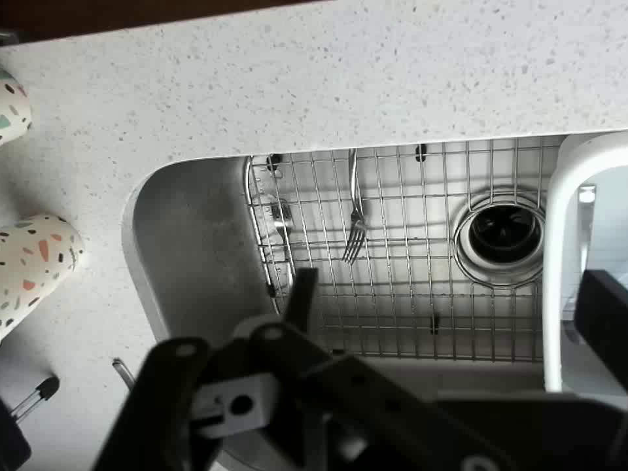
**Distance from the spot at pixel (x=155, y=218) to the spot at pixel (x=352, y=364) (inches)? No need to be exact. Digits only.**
17

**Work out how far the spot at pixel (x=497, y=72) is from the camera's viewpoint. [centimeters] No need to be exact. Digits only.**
30

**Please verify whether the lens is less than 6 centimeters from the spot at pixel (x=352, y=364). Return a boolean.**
False

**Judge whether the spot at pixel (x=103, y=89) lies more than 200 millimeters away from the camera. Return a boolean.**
True

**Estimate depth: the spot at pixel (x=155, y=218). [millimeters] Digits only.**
489

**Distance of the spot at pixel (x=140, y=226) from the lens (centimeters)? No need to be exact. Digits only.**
47

